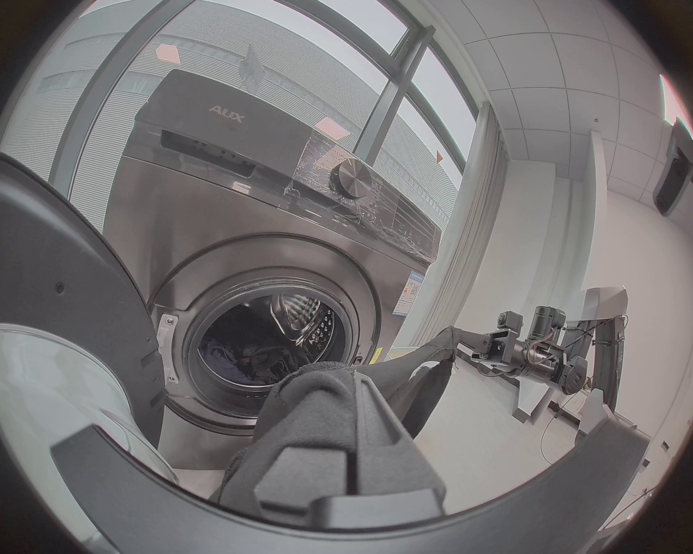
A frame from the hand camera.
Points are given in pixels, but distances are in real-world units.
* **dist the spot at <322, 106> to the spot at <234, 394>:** 53.0 inches
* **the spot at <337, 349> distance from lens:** 15.9 inches
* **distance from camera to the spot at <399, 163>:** 48.1 inches
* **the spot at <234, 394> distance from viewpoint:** 12.9 inches
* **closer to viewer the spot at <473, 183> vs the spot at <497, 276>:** the spot at <473, 183>
